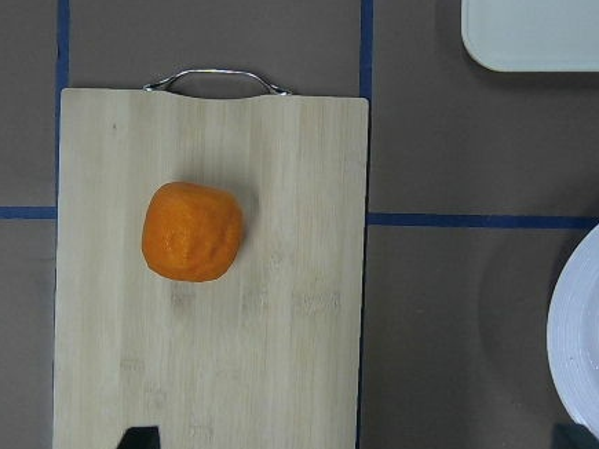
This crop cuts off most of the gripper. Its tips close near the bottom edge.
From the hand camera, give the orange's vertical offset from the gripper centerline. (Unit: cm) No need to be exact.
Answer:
up: 2 centimeters
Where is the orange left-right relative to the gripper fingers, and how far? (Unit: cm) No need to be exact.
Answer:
left: 9 centimeters
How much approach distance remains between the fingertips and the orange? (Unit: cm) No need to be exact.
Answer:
28 centimeters
